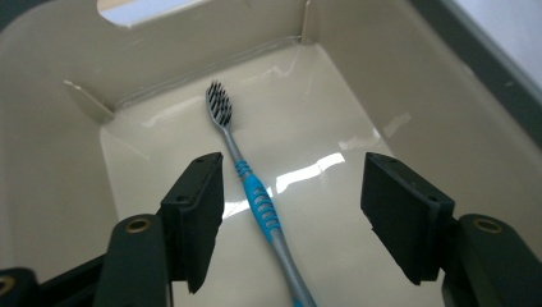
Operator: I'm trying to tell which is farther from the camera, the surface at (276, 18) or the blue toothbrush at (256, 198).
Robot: surface at (276, 18)
